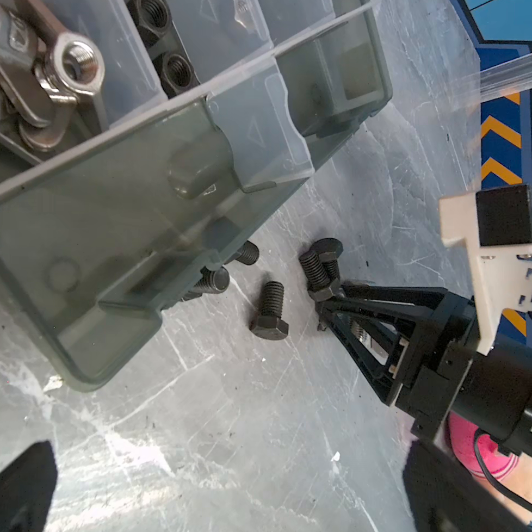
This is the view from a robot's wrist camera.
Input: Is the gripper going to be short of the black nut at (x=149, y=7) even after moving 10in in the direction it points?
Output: no
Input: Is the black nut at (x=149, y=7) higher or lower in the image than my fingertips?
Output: higher
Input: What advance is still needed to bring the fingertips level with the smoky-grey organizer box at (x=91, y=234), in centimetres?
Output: ~9.5cm
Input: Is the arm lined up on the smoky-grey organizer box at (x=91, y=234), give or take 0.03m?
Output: no
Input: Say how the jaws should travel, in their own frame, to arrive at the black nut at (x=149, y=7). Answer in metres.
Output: 0.039m left, 0.109m up and 0.156m forward
